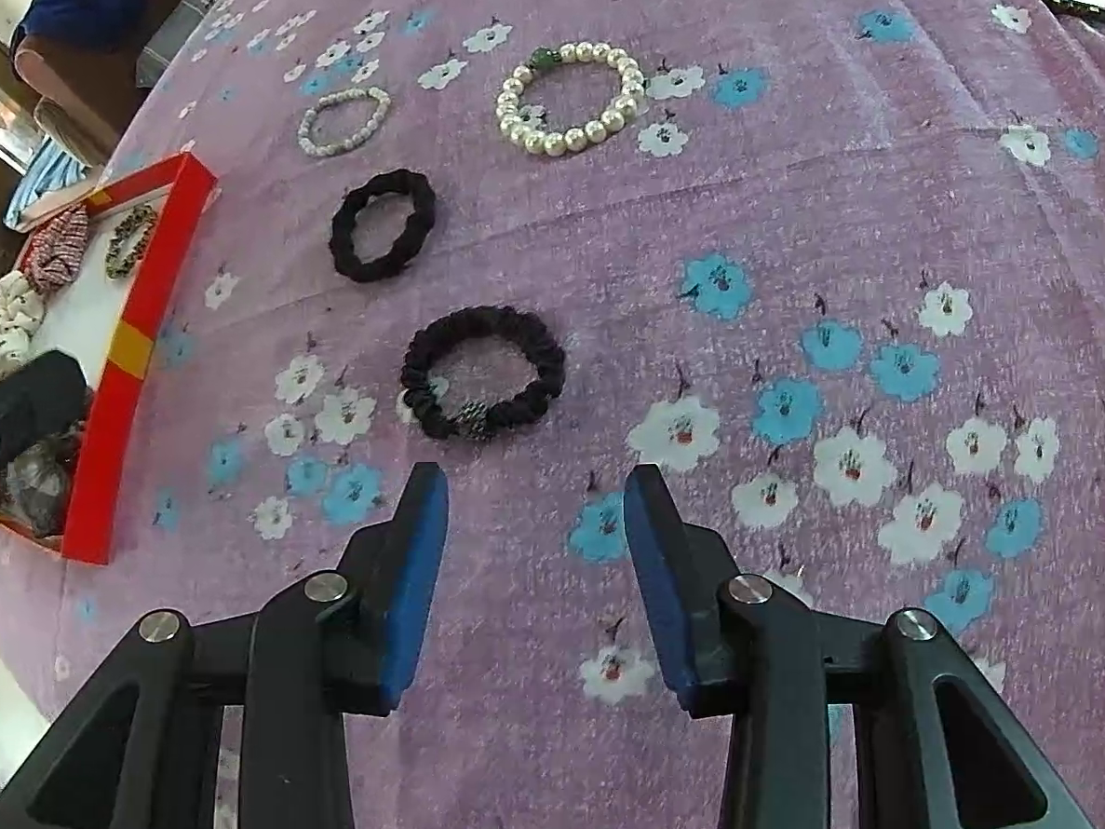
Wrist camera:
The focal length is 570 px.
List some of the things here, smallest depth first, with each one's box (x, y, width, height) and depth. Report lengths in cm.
black hair tie: [400, 306, 165, 135]; 18.5 cm
red box: [35, 153, 181, 411]; 22.1 cm
pearl bracelet: [495, 41, 149, 116]; 22.7 cm
black hair tie: [330, 170, 107, 113]; 24.4 cm
dark beaded bracelet: [105, 204, 53, 75]; 33.8 cm
red checkered scrunchie: [20, 204, 68, 93]; 34.2 cm

